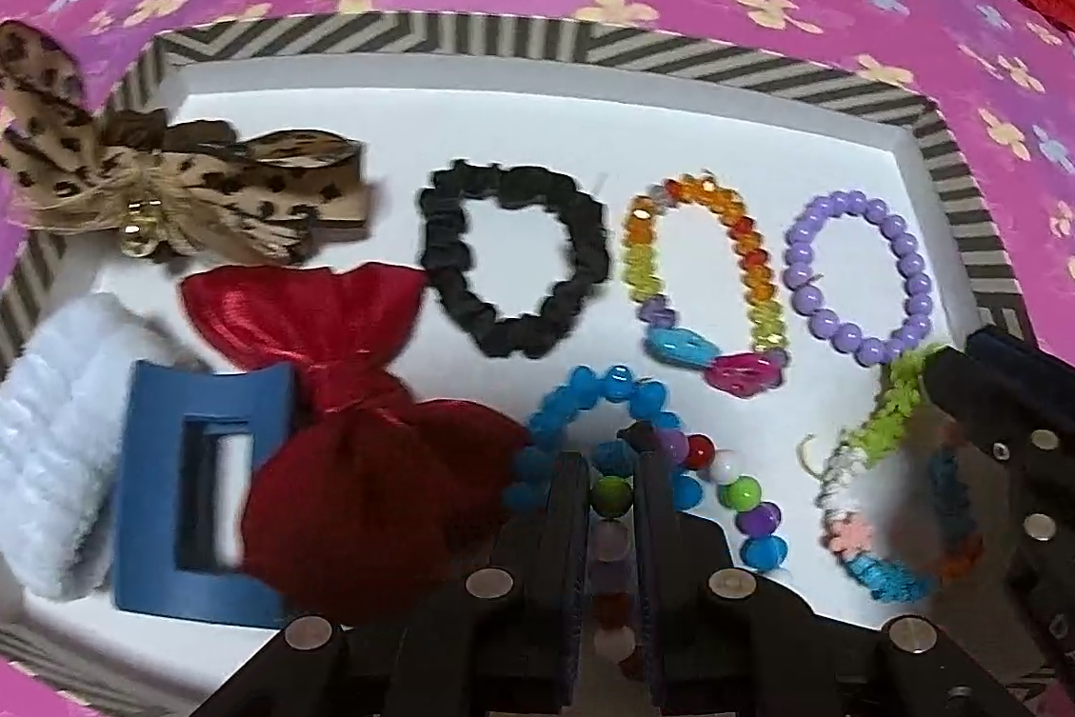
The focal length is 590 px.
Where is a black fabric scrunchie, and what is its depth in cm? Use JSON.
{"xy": [447, 258], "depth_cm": 16.7}
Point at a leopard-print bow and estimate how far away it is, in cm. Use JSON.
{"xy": [187, 189], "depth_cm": 13.6}
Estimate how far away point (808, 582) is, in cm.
14.7
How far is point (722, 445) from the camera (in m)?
0.16
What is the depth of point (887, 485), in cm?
16.5
